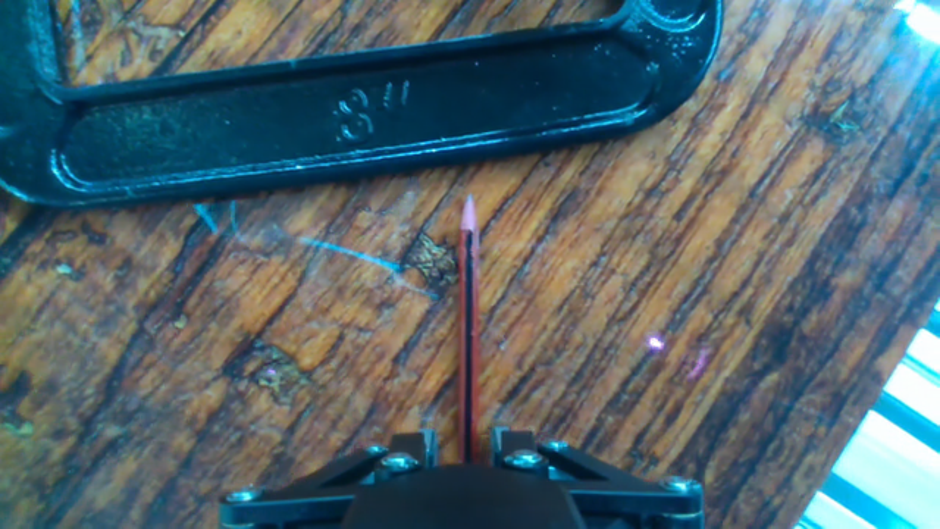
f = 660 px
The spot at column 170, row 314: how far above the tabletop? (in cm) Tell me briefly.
It's 0.0 cm up.
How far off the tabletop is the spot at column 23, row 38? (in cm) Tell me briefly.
Its height is 1.7 cm.
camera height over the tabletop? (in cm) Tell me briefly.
The camera is at 27.0 cm.
